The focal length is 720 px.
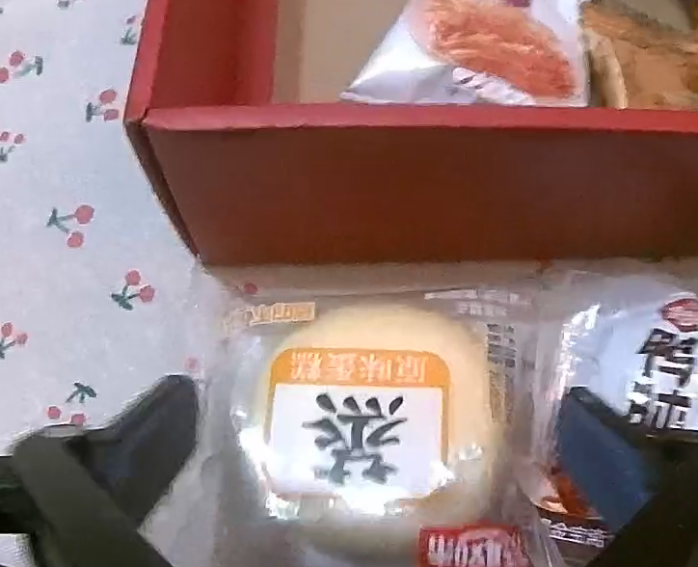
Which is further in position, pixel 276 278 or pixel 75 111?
pixel 75 111

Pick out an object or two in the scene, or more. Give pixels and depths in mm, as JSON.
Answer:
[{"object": "wrapped round cake", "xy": [375, 422], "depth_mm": 140}, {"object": "red box", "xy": [616, 191], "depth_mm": 160}]

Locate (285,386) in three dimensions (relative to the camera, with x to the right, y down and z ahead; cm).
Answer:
(-1.3, 2.1, 14.5)

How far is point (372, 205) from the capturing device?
0.544 ft

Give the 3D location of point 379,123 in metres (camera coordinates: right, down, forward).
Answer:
(0.006, -0.031, 0.135)

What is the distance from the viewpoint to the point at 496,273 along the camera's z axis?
196 millimetres

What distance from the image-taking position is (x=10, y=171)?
0.689ft

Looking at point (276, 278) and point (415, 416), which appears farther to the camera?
point (276, 278)

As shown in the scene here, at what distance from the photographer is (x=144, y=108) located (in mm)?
135

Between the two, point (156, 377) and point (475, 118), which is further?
point (156, 377)

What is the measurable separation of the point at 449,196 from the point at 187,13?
0.076 m

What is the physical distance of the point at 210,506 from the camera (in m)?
0.171

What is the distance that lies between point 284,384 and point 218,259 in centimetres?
6.1

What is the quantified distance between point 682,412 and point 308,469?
95 mm

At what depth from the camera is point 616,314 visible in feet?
0.597

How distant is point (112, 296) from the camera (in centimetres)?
19.4

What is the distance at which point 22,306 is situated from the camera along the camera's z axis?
19.2 cm

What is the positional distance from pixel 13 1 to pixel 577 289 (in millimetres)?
225
